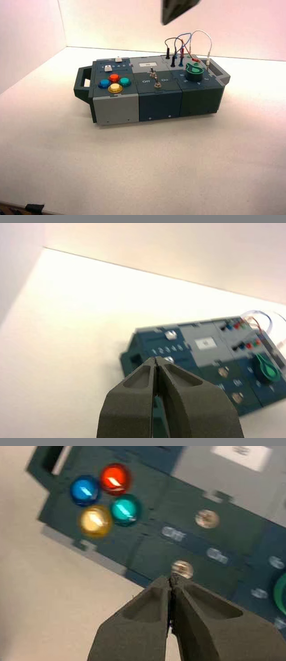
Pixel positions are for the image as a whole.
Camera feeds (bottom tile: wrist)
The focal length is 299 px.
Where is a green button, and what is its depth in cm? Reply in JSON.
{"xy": [125, 510], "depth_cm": 28.9}
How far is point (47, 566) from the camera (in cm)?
40.2
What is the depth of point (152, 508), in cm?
29.4
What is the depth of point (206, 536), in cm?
28.4
